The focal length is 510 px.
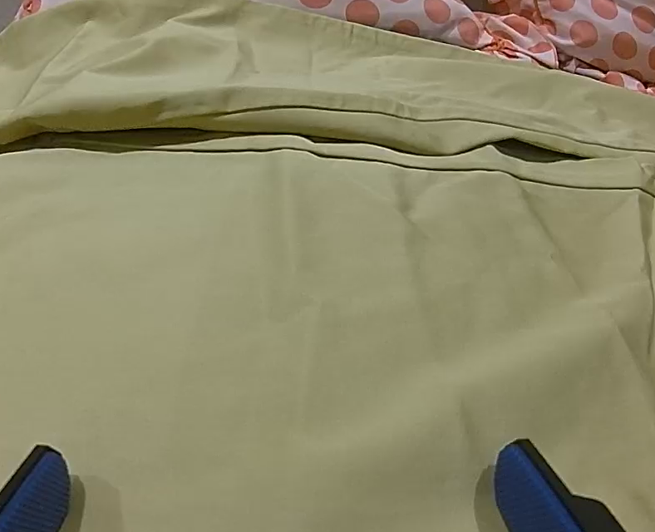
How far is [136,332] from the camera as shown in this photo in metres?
0.144

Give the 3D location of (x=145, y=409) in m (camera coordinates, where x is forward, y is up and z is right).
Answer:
(0.124, -0.037, -0.047)

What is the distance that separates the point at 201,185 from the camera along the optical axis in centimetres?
20.5

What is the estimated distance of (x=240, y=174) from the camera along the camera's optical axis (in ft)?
0.695

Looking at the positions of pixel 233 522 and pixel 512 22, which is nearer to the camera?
pixel 233 522

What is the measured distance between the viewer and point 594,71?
1.373ft

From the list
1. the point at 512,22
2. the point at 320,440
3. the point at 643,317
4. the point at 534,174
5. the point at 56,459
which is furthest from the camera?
the point at 512,22

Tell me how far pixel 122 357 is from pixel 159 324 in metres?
0.016

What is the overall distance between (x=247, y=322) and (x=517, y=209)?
0.124 m

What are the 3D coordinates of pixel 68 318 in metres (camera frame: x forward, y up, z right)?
(0.146, -0.016, -0.081)

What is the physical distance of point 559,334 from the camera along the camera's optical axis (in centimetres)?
14.7

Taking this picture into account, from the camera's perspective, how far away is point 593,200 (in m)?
0.223

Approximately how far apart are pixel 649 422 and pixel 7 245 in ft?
0.767

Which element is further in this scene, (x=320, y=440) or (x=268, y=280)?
(x=268, y=280)

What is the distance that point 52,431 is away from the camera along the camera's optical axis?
0.115 metres

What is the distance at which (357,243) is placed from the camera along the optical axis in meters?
0.180

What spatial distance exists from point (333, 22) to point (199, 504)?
14.24 inches

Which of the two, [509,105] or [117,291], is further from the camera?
[509,105]

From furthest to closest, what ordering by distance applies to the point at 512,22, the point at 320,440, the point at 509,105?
the point at 512,22 → the point at 509,105 → the point at 320,440

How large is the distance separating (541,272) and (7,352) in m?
0.182

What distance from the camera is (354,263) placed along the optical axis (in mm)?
173

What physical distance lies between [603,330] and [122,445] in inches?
5.74

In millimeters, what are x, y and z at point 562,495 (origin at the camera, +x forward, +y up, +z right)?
(86, -43, 47)
